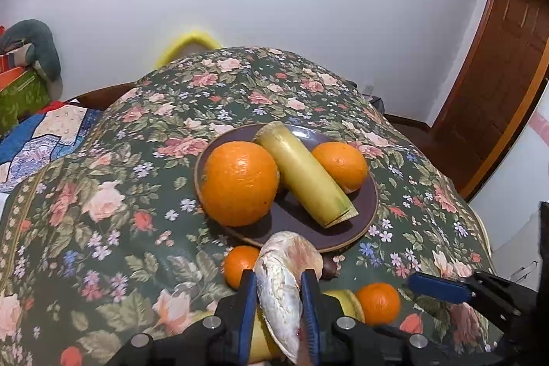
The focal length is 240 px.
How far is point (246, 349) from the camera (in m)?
0.074
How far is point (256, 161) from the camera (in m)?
0.163
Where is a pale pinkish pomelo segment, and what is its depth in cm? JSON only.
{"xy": [284, 289], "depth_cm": 10.7}
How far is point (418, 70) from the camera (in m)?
1.463
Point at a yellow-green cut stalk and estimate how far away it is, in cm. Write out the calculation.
Pixel: (305, 174)
Endpoints: (262, 126), (341, 221)
Size in the image = sqrt((341 - 262)**2 + (221 - 126)**2) = 124 px
Actual size ~ 10.9 cm
Distance from the camera = focal length * actual size / size in the image = 240 * 10.9 / 124 = 21.1 cm
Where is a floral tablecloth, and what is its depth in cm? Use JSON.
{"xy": [85, 207], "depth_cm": 16.7}
